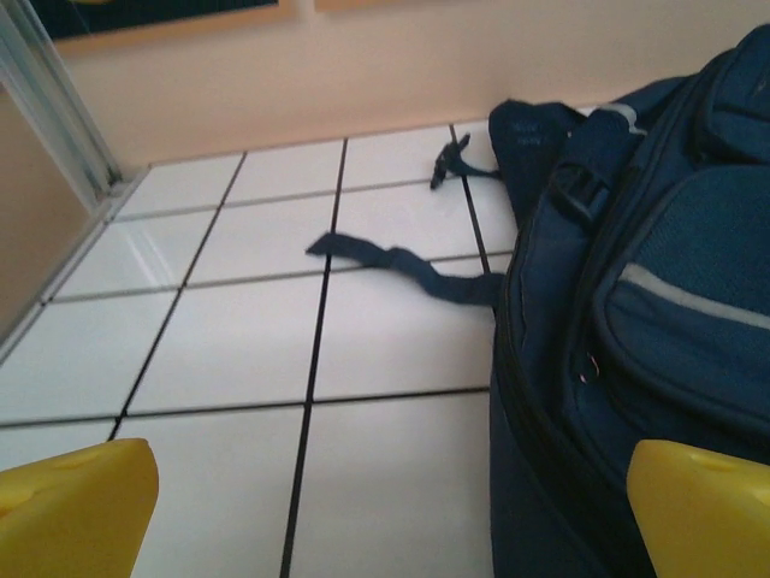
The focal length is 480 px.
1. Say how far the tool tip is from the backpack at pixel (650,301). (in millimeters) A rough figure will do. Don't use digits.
One hundred twenty-four millimetres.
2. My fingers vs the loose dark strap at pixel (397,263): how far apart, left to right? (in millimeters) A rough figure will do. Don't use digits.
Right seven millimetres.
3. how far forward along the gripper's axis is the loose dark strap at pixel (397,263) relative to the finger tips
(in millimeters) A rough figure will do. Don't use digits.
Two hundred three millimetres.
